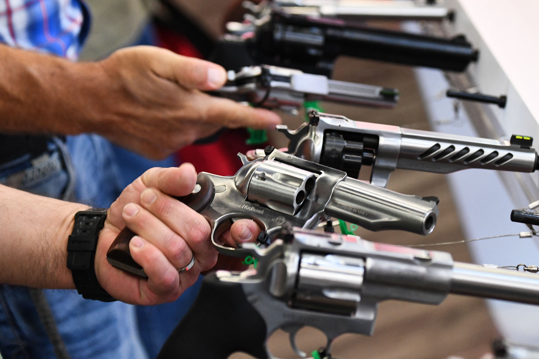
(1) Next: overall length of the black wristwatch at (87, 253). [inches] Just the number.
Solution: 2.6
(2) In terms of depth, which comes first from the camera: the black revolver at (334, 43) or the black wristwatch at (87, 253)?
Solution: black wristwatch
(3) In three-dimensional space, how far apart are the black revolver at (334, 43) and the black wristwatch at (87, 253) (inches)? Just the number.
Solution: 14.4
